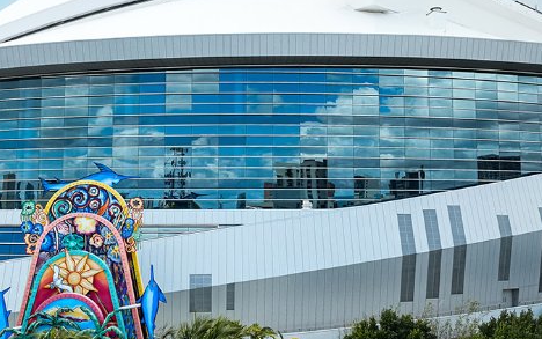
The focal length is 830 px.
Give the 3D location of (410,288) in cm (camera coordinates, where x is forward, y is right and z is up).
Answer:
(3641, 606, -513)

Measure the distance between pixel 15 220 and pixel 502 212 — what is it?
2286 centimetres

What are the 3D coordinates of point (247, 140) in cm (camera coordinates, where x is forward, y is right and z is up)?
(4047, -116, 144)

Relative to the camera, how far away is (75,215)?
85.8 feet

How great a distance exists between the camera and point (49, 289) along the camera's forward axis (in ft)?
85.6

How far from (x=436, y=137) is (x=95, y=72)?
17.5 metres

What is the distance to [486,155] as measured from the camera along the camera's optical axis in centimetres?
4257

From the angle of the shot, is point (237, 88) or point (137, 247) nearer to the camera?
point (137, 247)

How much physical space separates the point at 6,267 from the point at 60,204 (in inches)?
309

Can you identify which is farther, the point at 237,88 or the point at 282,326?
the point at 237,88

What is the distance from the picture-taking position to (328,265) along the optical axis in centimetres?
3475

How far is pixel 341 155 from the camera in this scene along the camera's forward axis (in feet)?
134

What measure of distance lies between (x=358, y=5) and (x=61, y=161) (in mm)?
19956

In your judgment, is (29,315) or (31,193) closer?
(29,315)

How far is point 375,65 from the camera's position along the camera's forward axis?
41340 millimetres

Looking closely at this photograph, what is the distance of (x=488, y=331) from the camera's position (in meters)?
28.2

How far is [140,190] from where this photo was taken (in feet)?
132

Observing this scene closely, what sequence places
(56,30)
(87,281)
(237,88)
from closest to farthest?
(87,281), (237,88), (56,30)

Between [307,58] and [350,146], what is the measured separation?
485 centimetres

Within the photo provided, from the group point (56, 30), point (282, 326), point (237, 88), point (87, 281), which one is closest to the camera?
point (87, 281)

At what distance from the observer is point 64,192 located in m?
26.3

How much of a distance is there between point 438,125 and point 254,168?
9.71 meters

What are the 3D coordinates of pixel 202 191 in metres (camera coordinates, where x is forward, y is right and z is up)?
(40.10, -3.32, -1.03)
